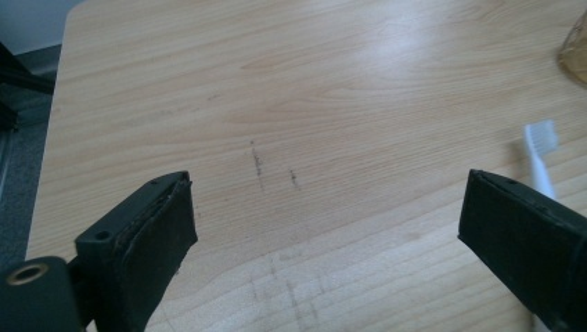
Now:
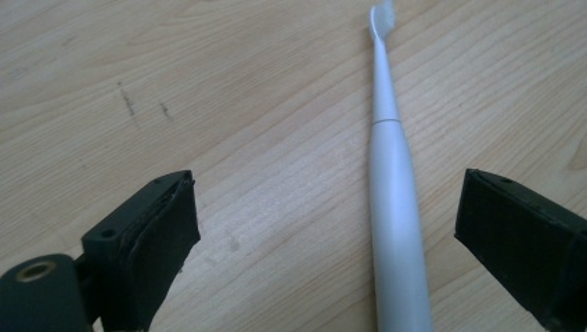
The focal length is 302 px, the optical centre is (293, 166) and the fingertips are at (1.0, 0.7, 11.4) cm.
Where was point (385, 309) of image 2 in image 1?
out of view
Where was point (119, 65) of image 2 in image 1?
[255, 126]
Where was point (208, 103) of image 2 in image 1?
[339, 180]
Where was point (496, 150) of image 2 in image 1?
out of view
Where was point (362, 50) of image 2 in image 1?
[508, 163]
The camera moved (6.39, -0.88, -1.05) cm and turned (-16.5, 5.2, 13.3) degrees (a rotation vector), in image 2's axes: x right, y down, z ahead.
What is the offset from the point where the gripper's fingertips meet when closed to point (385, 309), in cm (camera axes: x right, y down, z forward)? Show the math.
In image 1: out of view, so can't triangulate
Depth by eye ≈ 14.8 cm
Right of the camera = (x - centre x) * depth / focal length = (385 - 293) * 14.8 / 302 = 4.5 cm
Down from the camera = (y - centre y) * depth / focal length = (309 - 166) * 14.8 / 302 = 7.0 cm
From the fingertips = (right, down, depth) - fingertips = (4.5, 7.0, 14.8) - (1.0, 0.7, 11.4) = (3.5, 6.3, 3.4) cm
Between the fingers? no
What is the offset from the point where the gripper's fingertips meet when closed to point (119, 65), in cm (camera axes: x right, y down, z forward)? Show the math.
In image 1: (255, 126)
Lens distortion: small
Without the rotation = (255, 126) rotated by (16.5, -5.2, -13.3) degrees = (203, 45)
Shift in x = 203 - 119 = 84 px
Pixels from centre = 203 - 293 = -90 px
Depth = (focal length * move right - pixels from centre * move ahead) / shift = (302 * 6.39 - (-90) * (-1.05)) / 84 = (1929.78 - 94.5) / 84 = 1835.28 / 84 = 21.8 cm
Right of the camera ≈ -12.7 cm
Down from the camera ≈ -7.4 cm
From the fingertips = (right, down, depth) - fingertips = (-12.7, -7.4, 21.8) - (1.0, 0.7, 11.4) = (-13.7, -8.1, 10.4) cm
Between the fingers? no
